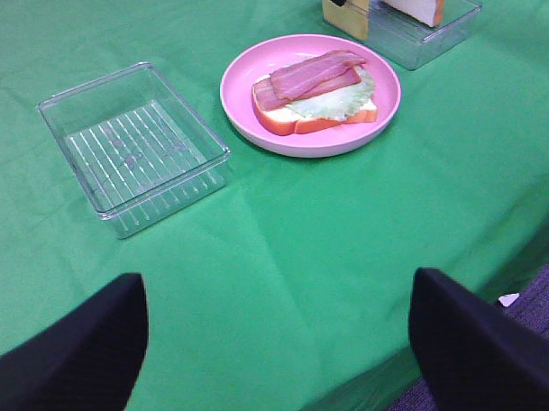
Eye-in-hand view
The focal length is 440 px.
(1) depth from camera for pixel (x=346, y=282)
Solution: 0.396 meters
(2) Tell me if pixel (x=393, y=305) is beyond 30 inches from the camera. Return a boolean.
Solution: False
